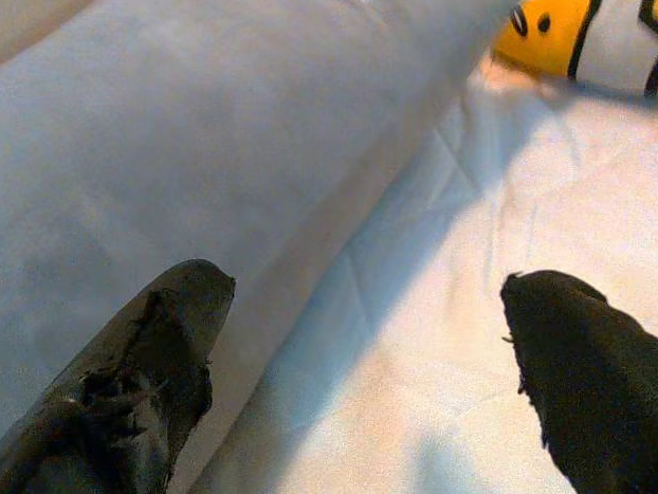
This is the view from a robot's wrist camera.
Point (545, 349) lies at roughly 3.3 inches from the camera.
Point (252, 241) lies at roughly 5.9 inches from the camera.
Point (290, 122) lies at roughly 6.6 inches from the camera.
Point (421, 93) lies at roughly 7.9 inches from the camera.
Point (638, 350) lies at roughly 2.6 inches from the camera.
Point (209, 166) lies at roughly 5.9 inches from the camera.
